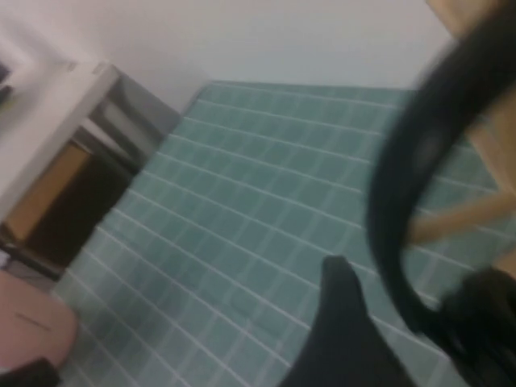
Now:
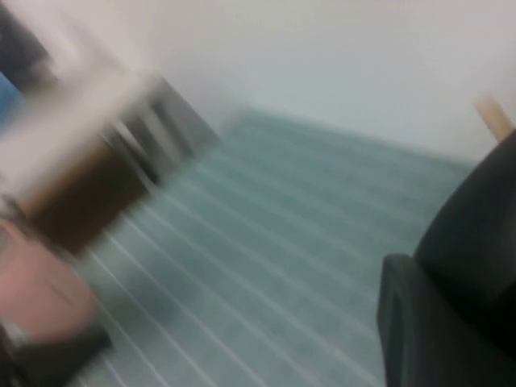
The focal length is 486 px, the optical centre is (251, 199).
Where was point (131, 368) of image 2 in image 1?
out of view
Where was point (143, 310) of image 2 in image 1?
[121, 324]
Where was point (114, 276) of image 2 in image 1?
[89, 292]
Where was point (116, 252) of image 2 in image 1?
[90, 264]
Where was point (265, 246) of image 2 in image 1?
[243, 228]
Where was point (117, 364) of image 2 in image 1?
out of view
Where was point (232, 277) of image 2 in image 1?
[211, 270]
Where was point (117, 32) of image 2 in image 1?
[56, 25]
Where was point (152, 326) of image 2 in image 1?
[132, 341]
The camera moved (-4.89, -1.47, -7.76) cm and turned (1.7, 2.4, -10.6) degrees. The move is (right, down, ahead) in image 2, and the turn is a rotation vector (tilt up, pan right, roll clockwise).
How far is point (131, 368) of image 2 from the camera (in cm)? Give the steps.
Match in image 1: out of view, so can't triangulate
Depth ≈ 50.2 cm
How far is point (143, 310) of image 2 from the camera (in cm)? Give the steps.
Match in image 1: (121, 324)
Lens distortion: small
With the camera's turn undone = (121, 324) rotated by (-1.7, -2.4, 10.6) degrees = (75, 313)
Disparity in x = 75 - 143 = -68 px
Pixels from centre = 75 - 251 = -176 px
Depth = (focal length · move right - pixels from centre · move ahead) / disparity = (486 · (-4.89) - (-176) · (-7.76)) / (-68) = (-2376.54 - 1365.76) / (-68) = -3742.3 / (-68) = 55.0 cm
